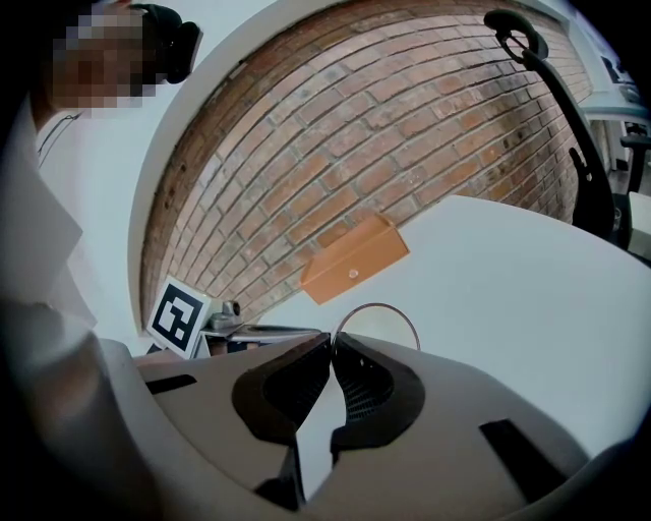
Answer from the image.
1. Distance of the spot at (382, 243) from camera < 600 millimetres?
Yes
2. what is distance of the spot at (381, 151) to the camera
333 millimetres
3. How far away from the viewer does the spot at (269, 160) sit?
364 millimetres
